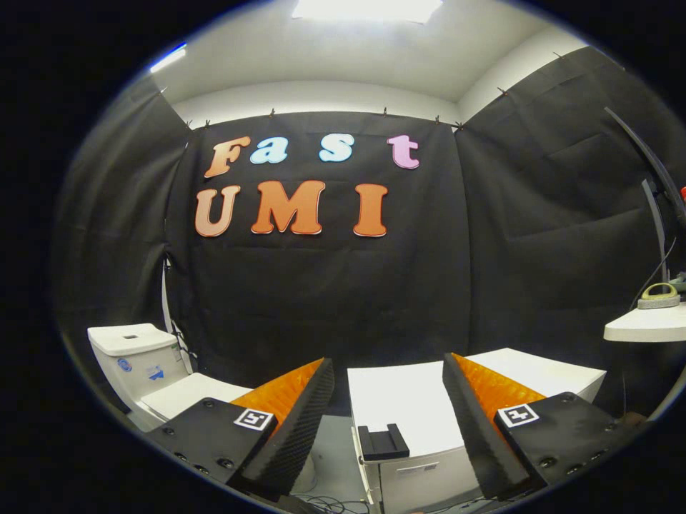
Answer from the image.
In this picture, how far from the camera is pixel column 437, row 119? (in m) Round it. about 1.25 m
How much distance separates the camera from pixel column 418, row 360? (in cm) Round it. about 108 cm
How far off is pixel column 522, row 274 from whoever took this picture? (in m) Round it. about 0.79 m
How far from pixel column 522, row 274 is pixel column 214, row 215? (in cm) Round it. about 168 cm
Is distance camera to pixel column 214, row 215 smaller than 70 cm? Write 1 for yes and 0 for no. 0
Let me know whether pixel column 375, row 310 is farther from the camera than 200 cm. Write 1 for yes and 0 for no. 0
